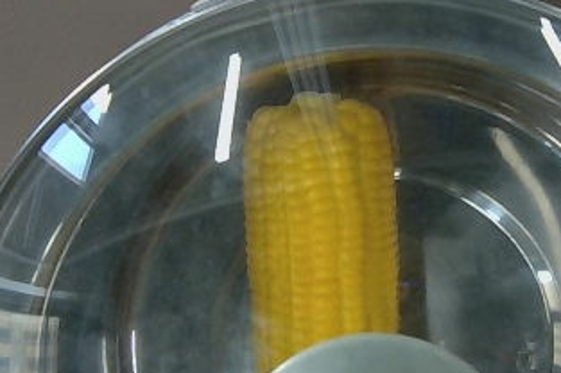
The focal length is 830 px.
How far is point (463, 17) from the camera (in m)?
0.215
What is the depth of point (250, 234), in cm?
27.1
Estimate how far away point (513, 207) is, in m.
0.293
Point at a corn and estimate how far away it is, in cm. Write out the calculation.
Location: (316, 151)
Opposite edges: (248, 237), (397, 229)
Apparent size = sqrt((397 - 248)**2 + (237 - 229)**2) = 149 px
Physical size ~ 4.8 cm
Depth = focal length * physical size / apparent size = 830 * 4.8 / 149 = 26.7 cm
